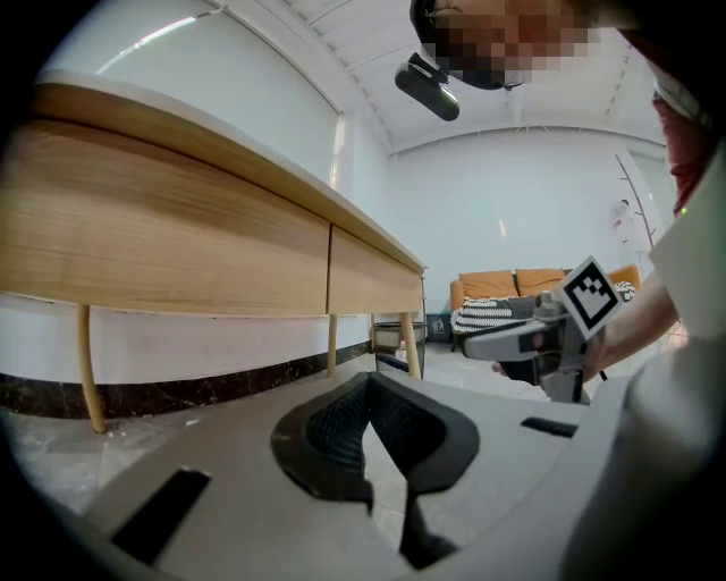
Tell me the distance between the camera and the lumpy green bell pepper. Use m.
not in the image
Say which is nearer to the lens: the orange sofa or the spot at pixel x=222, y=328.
the spot at pixel x=222, y=328
